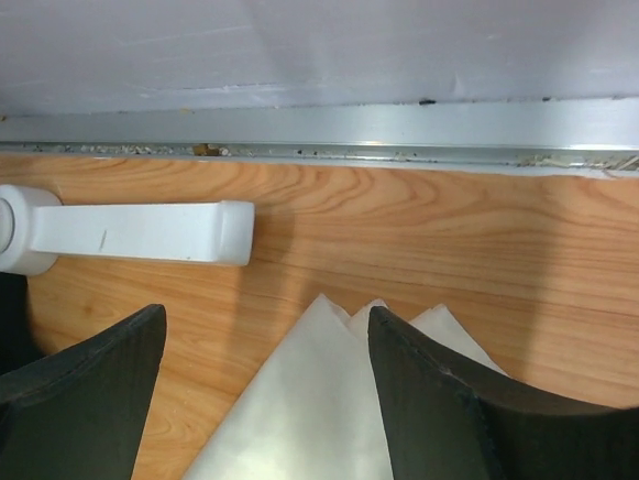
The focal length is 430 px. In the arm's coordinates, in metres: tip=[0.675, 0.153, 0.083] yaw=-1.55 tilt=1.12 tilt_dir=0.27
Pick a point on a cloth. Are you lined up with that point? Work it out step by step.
Cloth: pixel (298, 457)
Going straight down, the gripper lands at: (309, 322)
Gap right in the picture ≈ -0.008 m
Gap up in the picture ≈ -0.056 m
Picture right, in the arm's axes = (cos(yaw), sin(yaw)) = (cos(-1.55), sin(-1.55)) = (0.021, -1.000)
Picture up, in the arm's axes = (-sin(yaw), cos(yaw)) = (1.000, 0.021)
Move = gap right × picture right + gap up × picture up = -0.008 × (0.021, -1.000) + (-0.056) × (1.000, 0.021) = (-0.056, 0.007) m
Goal = tip + move = (0.675, 0.153) + (-0.056, 0.007) = (0.619, 0.160) m
Distance to move = √((-0.056)² + 0.007²) = 0.056 m
Lined up (within 0.02 m)? 0.056 ≥ 0.02, so no
